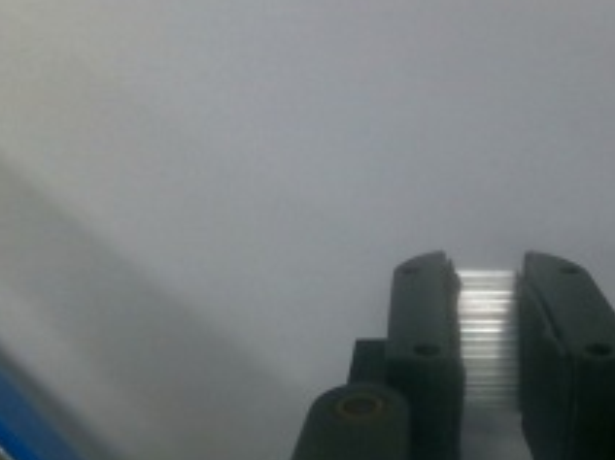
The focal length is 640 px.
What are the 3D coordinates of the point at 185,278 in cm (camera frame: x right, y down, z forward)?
(-2.4, 1.0, 13.2)

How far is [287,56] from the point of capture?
0.472 feet

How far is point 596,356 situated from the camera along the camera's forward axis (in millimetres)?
65

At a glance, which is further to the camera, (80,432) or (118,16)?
(118,16)

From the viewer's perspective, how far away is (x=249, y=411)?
12.0cm

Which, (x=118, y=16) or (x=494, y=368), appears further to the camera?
(x=118, y=16)

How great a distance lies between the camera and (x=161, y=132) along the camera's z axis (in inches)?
5.67

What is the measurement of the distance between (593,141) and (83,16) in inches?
4.62

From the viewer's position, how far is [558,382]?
2.74 inches

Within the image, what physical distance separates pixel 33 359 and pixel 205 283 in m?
0.036

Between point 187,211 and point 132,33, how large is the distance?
0.046 m

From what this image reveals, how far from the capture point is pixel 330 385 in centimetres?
11.9

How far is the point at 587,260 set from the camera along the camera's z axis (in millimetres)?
115

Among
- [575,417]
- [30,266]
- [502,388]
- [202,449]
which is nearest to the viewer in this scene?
[575,417]

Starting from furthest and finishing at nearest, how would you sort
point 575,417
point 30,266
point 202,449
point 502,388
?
point 30,266
point 202,449
point 502,388
point 575,417

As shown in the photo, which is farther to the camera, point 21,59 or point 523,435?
point 21,59

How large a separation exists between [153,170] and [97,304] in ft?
0.097

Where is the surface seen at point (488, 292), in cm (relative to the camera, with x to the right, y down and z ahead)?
(2.8, 1.0, 9.6)

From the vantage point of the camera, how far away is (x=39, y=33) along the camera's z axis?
0.523 ft

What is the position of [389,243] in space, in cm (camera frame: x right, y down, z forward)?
(1.6, 0.3, 12.5)

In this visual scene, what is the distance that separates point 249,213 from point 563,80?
2.81 inches

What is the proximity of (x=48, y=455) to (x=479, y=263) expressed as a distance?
0.077 metres

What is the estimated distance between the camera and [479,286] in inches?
3.86
